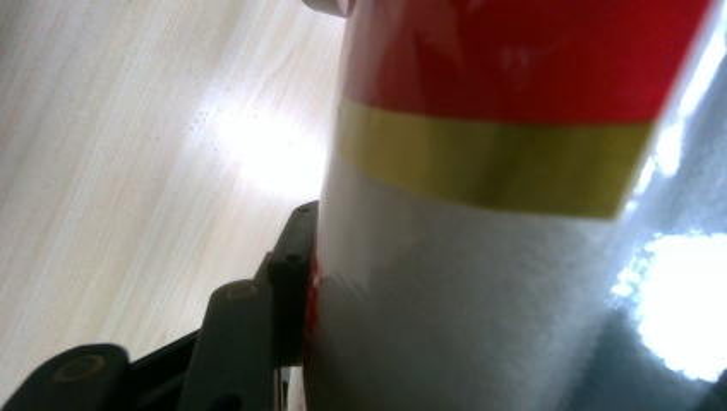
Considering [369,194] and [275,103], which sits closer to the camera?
[369,194]

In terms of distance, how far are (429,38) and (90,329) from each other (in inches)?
9.77

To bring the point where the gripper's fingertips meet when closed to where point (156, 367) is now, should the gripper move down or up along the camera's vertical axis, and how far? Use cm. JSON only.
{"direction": "down", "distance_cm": 2.4}

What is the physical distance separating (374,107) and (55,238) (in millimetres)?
180

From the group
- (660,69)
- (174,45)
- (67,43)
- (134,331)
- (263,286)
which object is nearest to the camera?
(660,69)

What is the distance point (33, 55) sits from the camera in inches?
5.28

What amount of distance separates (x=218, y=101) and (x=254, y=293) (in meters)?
0.203

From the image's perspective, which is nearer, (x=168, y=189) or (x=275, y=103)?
(x=168, y=189)

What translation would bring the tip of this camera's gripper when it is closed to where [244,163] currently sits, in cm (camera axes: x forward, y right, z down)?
(19.2, -10.5, -4.1)

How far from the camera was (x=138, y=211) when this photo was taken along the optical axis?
0.699ft

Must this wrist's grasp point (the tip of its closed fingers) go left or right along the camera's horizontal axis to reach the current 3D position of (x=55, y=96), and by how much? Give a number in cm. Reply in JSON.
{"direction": "left", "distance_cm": 13.0}

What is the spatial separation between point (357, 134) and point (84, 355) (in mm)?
59

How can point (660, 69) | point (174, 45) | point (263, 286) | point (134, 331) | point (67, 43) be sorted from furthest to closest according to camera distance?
point (134, 331)
point (174, 45)
point (67, 43)
point (263, 286)
point (660, 69)

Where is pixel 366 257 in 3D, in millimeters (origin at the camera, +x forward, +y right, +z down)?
(67, 1, 9)

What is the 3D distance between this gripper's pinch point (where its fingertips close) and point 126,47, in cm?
15.0

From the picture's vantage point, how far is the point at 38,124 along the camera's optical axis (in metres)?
0.144

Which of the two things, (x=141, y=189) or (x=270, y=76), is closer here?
(x=141, y=189)

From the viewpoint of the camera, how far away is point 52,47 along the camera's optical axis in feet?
0.455

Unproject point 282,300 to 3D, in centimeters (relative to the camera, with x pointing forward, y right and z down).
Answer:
(8.3, -1.8, 2.1)

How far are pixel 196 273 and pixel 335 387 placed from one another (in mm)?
264

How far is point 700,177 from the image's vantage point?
51 millimetres

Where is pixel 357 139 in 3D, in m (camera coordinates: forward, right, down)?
(0.068, -0.001, -0.012)

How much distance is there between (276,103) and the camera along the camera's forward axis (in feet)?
1.044

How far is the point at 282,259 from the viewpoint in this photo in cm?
8.8

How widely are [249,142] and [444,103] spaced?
0.879 feet

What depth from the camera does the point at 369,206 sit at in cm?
6.6

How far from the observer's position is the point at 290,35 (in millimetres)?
296
